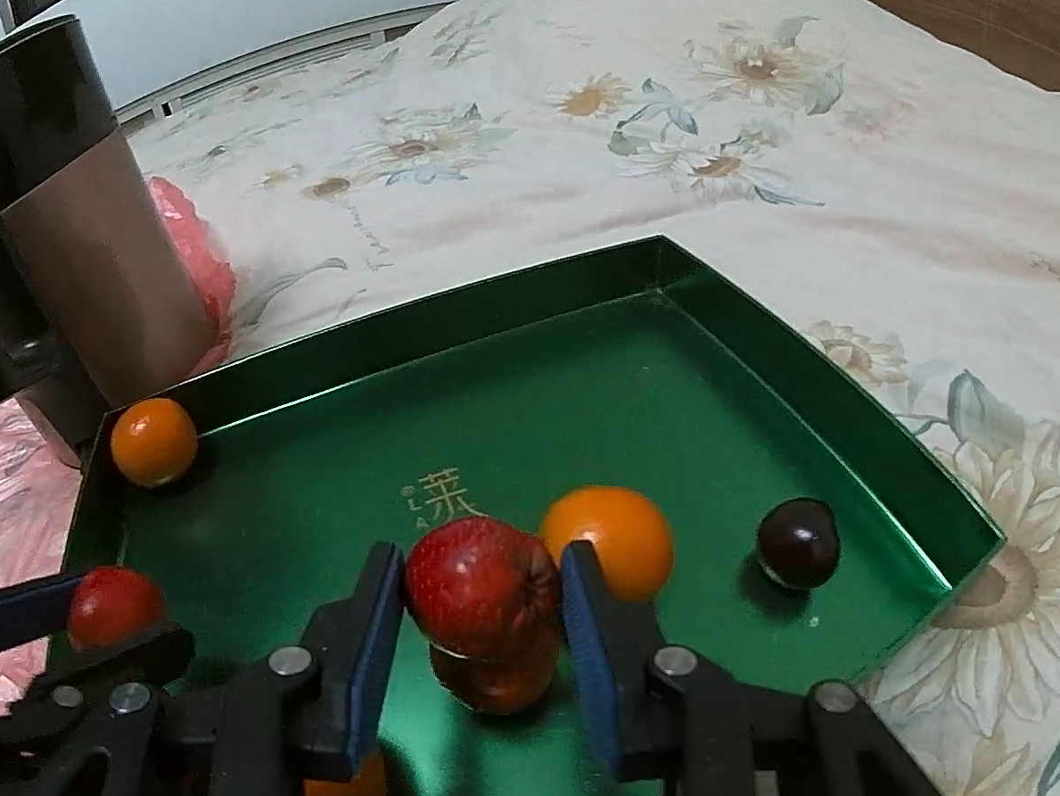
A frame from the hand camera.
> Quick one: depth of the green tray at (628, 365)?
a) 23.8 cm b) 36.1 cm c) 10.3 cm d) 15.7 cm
a) 23.8 cm
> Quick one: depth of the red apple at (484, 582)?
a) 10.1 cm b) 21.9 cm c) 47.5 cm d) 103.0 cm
a) 10.1 cm
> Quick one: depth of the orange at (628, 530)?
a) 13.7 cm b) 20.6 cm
a) 13.7 cm
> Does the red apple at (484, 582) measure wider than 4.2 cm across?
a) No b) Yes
a) No
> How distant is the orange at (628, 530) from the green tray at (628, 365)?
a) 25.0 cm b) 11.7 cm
b) 11.7 cm
